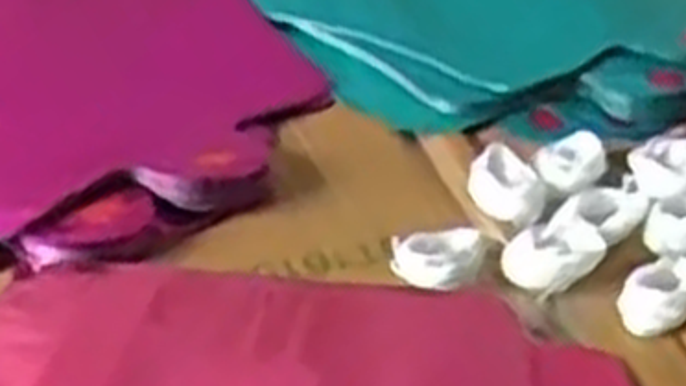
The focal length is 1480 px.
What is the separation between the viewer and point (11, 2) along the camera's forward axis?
2.110 feet

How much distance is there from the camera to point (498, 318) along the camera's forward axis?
46.2cm

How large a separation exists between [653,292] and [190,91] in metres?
0.21

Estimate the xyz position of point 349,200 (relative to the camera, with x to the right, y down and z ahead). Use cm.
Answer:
(0.2, 0.3, 53.5)

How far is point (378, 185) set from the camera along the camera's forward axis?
54.3 centimetres

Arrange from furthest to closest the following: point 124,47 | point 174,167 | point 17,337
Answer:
point 124,47, point 174,167, point 17,337

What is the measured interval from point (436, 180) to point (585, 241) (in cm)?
8.3

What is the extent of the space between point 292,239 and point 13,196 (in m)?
0.10

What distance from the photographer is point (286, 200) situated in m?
0.54

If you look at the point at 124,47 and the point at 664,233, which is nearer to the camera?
the point at 664,233

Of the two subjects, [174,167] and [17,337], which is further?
[174,167]

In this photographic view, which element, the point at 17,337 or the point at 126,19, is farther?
the point at 126,19

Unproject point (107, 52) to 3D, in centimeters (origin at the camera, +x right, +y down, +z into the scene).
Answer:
(-9.3, -5.6, 60.2)

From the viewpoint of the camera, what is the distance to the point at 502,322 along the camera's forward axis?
0.46 meters

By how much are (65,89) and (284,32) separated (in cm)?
10.2

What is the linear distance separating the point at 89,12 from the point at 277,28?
0.08 meters

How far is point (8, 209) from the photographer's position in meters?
0.52

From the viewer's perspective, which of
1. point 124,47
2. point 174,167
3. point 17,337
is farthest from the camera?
point 124,47

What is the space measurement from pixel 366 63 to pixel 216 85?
6.1cm

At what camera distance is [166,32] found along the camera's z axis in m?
0.62

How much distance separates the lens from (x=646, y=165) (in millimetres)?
525

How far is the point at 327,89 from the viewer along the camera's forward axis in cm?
59.3

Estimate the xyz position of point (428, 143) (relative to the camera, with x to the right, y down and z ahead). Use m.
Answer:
(0.033, -0.019, 0.567)
